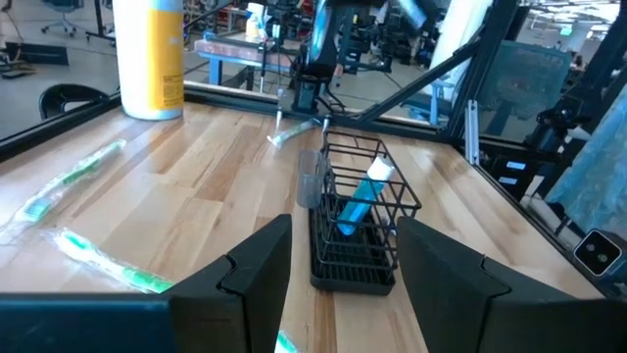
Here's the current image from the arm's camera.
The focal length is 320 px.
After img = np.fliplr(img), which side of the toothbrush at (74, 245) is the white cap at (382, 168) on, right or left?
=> left
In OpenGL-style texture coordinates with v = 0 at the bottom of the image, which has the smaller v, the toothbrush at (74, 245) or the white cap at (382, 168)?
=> the toothbrush
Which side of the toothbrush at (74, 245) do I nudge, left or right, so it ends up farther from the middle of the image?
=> right
